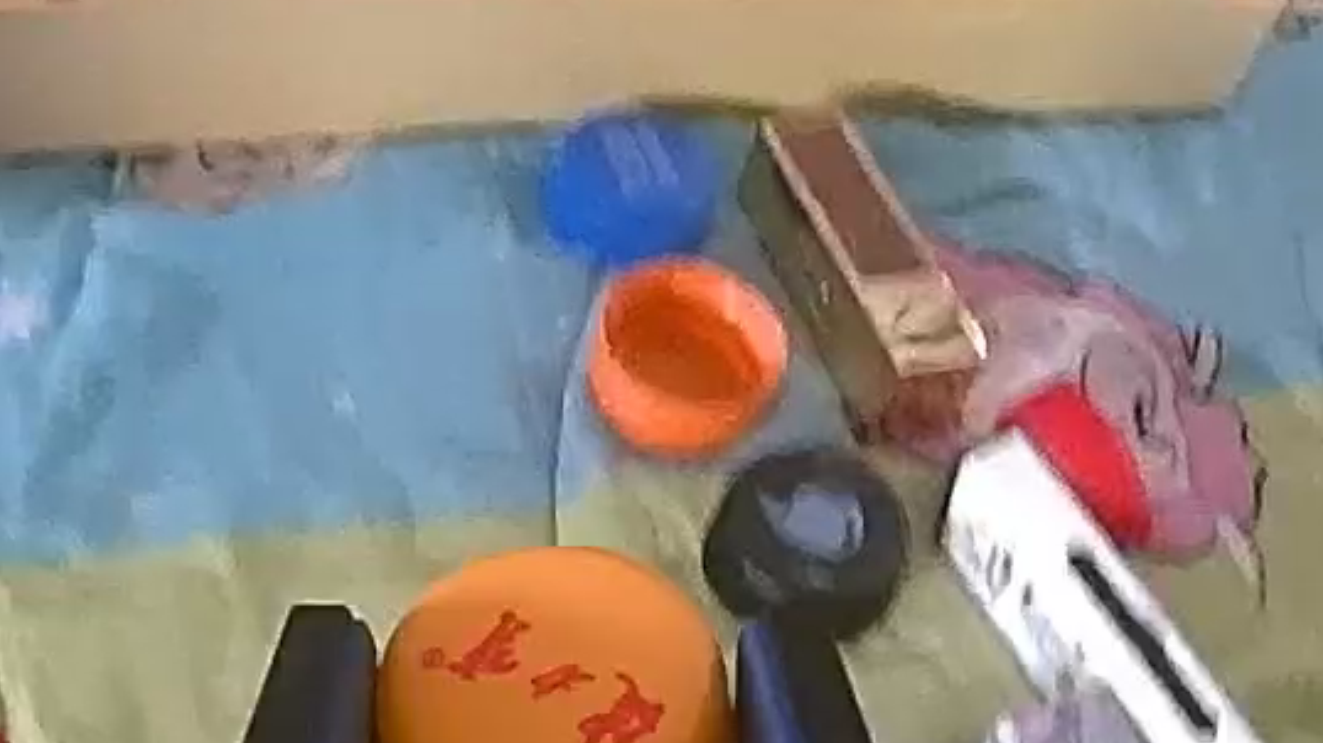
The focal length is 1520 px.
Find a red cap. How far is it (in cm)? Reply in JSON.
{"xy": [1088, 448], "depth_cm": 21.3}
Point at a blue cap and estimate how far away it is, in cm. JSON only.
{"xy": [633, 183], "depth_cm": 25.8}
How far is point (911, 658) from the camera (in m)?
0.213
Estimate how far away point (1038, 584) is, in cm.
20.5
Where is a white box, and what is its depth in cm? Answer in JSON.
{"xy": [1125, 682], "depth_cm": 19.1}
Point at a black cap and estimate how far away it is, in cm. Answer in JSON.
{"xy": [810, 540], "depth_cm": 21.2}
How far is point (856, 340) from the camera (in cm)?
24.3
